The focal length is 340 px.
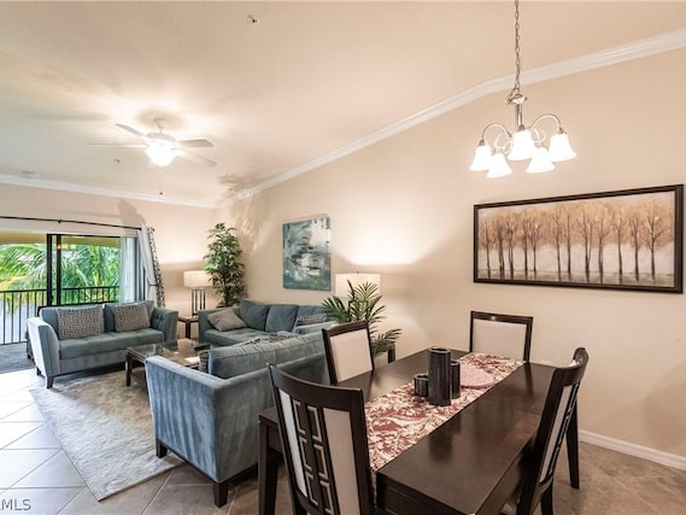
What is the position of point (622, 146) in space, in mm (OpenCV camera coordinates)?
(2201, -875, 2796)

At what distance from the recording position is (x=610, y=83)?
9.33 feet

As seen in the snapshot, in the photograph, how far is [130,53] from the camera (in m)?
2.38

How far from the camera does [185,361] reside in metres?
3.49

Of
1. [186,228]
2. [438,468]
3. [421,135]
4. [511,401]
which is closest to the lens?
[438,468]

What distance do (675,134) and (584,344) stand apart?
1.72m

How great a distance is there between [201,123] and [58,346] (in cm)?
307

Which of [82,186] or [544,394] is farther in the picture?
[82,186]

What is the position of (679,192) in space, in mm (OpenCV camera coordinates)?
(2418, -469, 2570)

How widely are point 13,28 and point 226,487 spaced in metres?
3.15

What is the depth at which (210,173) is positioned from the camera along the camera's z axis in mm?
5164

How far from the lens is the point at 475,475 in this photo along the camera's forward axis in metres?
1.12

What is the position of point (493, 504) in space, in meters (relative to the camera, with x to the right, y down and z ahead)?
(0.47, 0.78, 1.10)

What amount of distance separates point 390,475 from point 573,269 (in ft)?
8.69

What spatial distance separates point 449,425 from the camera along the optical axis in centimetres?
147

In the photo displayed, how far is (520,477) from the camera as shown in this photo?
1361mm

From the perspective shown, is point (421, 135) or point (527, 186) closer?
point (527, 186)

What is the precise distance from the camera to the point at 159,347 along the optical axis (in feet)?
13.4

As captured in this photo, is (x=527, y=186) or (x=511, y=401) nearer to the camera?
(x=511, y=401)

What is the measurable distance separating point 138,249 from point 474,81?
556 centimetres

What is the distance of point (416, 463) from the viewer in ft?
3.87

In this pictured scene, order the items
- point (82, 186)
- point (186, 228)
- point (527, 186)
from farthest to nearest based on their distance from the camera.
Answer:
point (186, 228), point (82, 186), point (527, 186)

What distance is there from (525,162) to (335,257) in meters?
2.48
